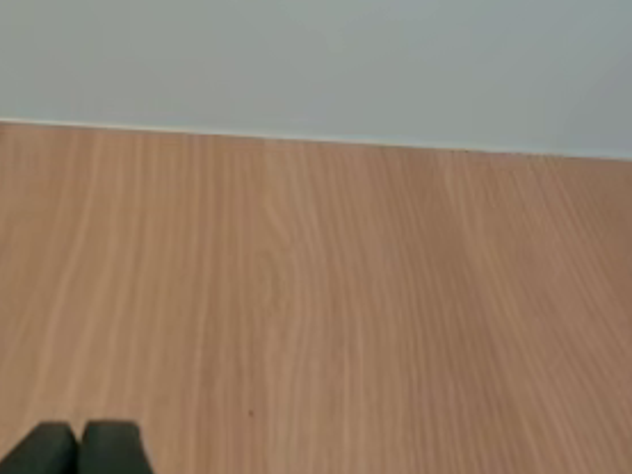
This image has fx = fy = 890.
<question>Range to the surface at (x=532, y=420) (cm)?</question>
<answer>30.3</answer>
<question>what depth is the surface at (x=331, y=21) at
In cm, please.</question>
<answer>39.6</answer>
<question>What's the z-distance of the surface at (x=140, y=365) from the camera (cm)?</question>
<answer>29.9</answer>
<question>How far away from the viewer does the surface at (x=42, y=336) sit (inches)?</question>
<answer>12.0</answer>
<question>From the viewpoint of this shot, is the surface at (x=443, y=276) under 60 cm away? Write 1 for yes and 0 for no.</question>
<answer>1</answer>
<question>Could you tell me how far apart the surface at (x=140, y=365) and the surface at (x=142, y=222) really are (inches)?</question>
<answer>3.3</answer>
